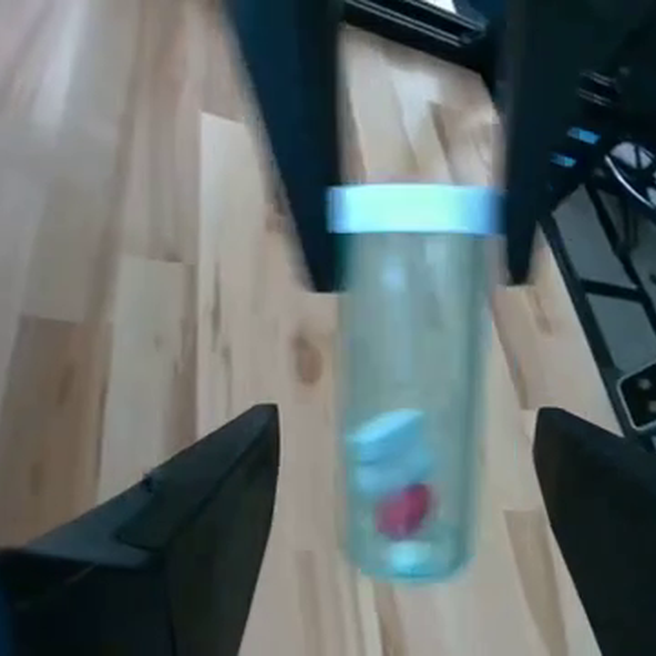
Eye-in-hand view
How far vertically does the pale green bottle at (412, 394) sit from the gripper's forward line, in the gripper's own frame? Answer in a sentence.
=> Nudge it 1.4 cm up.
